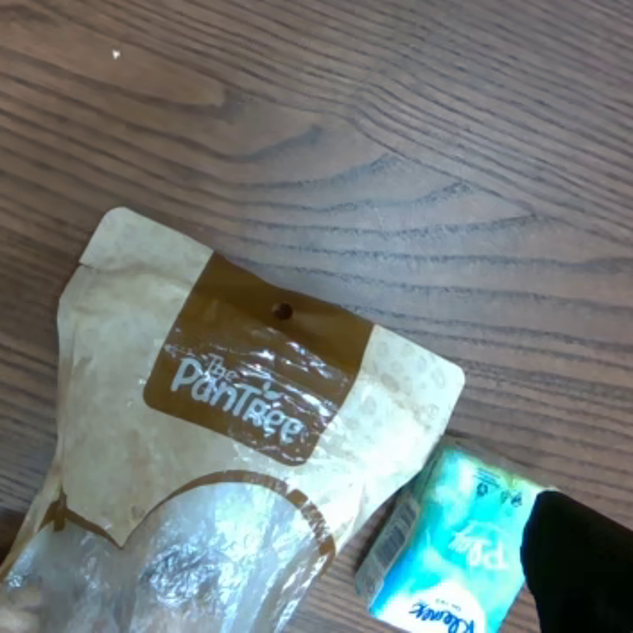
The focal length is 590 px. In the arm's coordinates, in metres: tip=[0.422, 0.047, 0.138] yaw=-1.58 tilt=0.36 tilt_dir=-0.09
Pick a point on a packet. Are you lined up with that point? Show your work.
Packet: pixel (253, 409)
Where the gripper would land: (230, 371)
Offset right in the image ~ 0.009 m
Offset up in the image ~ -0.016 m
Image right, in the arm's axes = (cos(yaw), sin(yaw)) = (cos(-1.58), sin(-1.58)) = (-0.009, -1.000)
Image up, in the arm's axes = (-sin(yaw), cos(yaw)) = (1.000, -0.009)
Move = offset right * image right + offset up * image up = 0.009 * (-0.009, -1.000) + (-0.016) * (1.000, -0.009) = (-0.016, -0.009) m
Target = tip + move = (0.422, 0.047) + (-0.016, -0.009) = (0.406, 0.038) m
Distance to move = sqrt((-0.016)**2 + (-0.009)**2) = 0.018 m
Lined up (within 0.02 m)? 0.018 < 0.02, so yes
